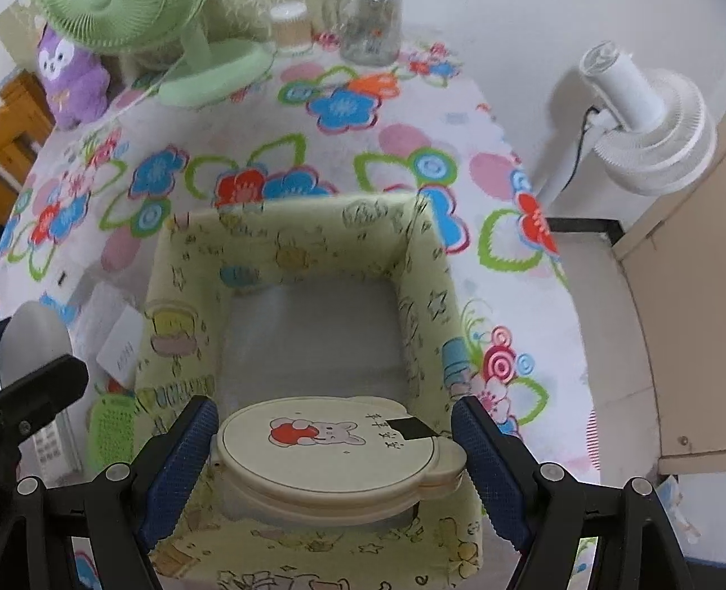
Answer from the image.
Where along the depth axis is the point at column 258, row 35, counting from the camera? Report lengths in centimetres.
43.0 centimetres
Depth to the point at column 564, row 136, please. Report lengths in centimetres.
69.0 centimetres
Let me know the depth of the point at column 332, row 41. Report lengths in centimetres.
42.6 centimetres
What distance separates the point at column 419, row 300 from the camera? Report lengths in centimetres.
17.6 centimetres
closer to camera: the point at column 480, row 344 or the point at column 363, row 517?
the point at column 363, row 517
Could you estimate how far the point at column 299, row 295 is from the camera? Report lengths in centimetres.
25.3 centimetres
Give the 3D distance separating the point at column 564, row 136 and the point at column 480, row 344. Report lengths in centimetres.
74.2 centimetres
